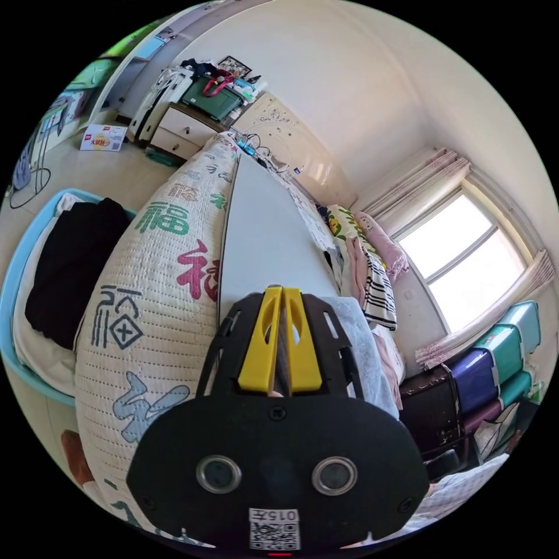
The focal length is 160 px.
> How far does pixel (273, 260) lie from the point of view of this shot?
[A] 55.8 cm
[B] 38.0 cm
B
> What's the distance from my viewpoint to pixel (302, 219)?
[A] 141.4 cm
[B] 87.5 cm
B
> Between pixel (379, 272) and pixel (237, 244), which is at greater depth?
[A] pixel (379, 272)
[B] pixel (237, 244)
A
> Range to pixel (156, 243)?
[A] 7.2 cm
[B] 18.6 cm
[C] 11.6 cm
B
> I'd like to know the distance between pixel (388, 325) and pixel (273, 260).
[A] 11.6 cm
[B] 20.4 cm
[C] 35.9 cm
[D] 63.3 cm
D
